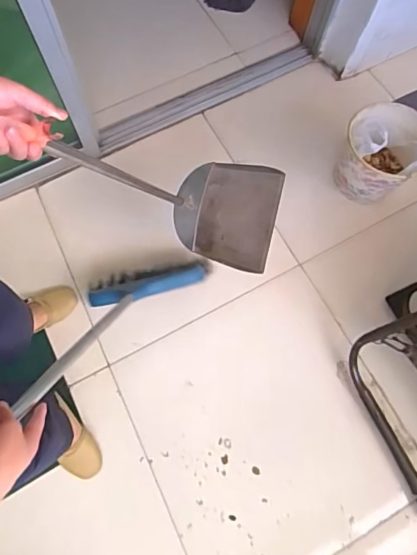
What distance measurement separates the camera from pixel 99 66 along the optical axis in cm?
147.5

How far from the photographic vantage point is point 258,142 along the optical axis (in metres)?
1.494

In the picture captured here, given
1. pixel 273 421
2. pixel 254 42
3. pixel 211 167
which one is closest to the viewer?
pixel 211 167

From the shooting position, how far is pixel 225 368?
1330 mm

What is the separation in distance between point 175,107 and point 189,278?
2.146ft

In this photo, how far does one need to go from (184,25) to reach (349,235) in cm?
99.8

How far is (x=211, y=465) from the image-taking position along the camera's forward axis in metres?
1.264

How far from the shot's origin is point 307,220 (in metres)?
1.426

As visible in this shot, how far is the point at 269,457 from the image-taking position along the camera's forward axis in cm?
126.5

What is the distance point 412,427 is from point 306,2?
1.431 metres

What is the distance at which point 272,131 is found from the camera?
1.499 meters

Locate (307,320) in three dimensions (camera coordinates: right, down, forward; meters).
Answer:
(0.281, 0.108, 1.360)

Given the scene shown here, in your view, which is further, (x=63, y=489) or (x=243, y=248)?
(x=63, y=489)

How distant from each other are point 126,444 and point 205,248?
0.569 meters

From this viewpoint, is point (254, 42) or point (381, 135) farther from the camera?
point (254, 42)

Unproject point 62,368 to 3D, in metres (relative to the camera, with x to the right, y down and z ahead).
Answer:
(-0.219, 0.129, 0.697)

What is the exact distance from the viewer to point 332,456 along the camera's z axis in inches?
49.66

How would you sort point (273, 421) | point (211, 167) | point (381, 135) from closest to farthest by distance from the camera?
point (211, 167) < point (381, 135) < point (273, 421)

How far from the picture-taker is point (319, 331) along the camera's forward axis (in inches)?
53.21

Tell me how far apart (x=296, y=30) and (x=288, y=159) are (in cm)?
54.7

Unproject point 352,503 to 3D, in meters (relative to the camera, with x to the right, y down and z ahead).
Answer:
(0.340, 0.524, 1.233)

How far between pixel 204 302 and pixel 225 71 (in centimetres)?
83.8
